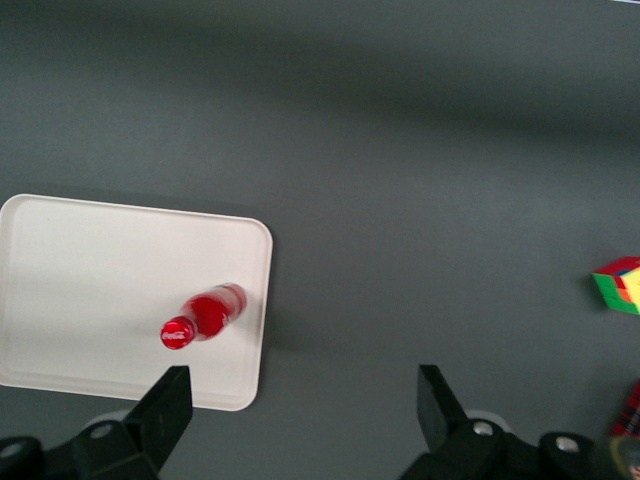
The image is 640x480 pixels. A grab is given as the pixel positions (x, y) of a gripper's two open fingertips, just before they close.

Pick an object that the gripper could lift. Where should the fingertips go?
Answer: [[181, 301], [208, 343]]

